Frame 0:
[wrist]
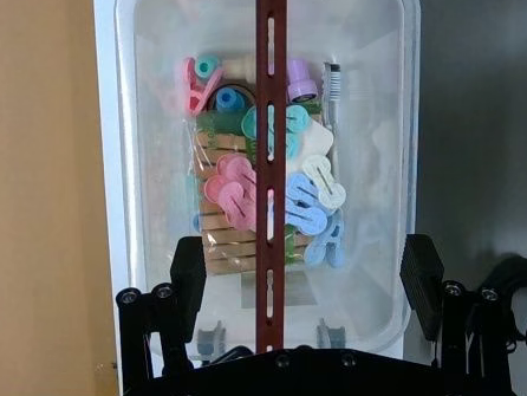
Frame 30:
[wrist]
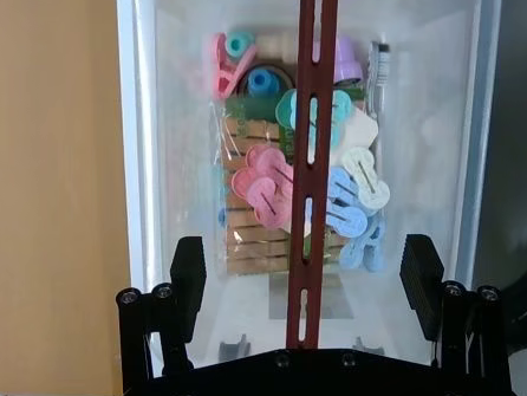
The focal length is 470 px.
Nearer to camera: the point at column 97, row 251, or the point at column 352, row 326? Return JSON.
{"result": "point at column 352, row 326"}
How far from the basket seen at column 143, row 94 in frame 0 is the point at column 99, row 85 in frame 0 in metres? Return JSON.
{"result_m": 0.186}
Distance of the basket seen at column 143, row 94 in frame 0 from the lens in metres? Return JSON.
{"result_m": 0.315}
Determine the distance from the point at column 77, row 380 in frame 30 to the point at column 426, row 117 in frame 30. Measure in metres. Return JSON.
{"result_m": 0.444}
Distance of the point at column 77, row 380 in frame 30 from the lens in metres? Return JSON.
{"result_m": 0.503}
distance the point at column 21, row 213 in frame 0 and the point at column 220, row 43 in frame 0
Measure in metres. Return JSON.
{"result_m": 0.275}
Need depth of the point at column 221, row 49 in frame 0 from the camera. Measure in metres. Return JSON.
{"result_m": 0.433}
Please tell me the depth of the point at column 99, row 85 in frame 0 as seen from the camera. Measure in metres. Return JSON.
{"result_m": 0.473}
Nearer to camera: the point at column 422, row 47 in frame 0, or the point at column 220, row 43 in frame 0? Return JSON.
{"result": "point at column 220, row 43 in frame 0"}
